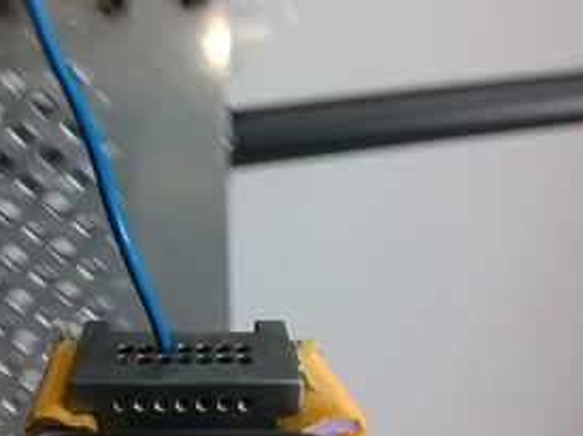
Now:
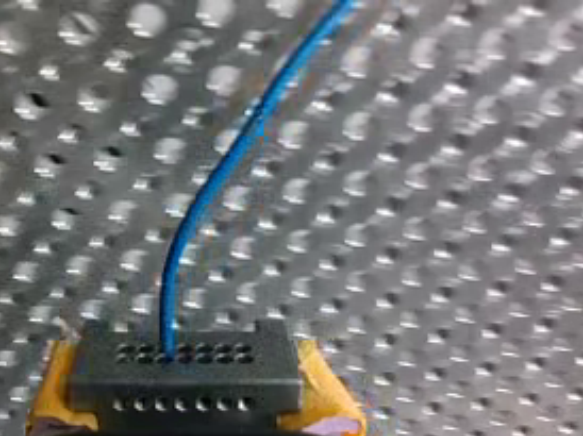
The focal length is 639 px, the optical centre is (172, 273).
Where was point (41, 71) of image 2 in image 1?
out of view
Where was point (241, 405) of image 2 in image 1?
moved
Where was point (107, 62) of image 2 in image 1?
out of view
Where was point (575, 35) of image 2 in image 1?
out of view
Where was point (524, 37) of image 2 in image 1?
out of view
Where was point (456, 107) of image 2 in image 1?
out of view
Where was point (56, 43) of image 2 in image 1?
out of view
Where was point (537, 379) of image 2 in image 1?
out of view
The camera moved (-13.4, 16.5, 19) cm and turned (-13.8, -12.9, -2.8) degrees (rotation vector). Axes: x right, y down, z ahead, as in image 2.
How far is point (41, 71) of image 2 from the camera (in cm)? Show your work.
In image 1: out of view, so can't triangulate
Depth ≈ 19.3 cm
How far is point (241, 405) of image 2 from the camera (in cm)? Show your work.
In image 1: it moved, so can't triangulate
Depth ≈ 11.1 cm
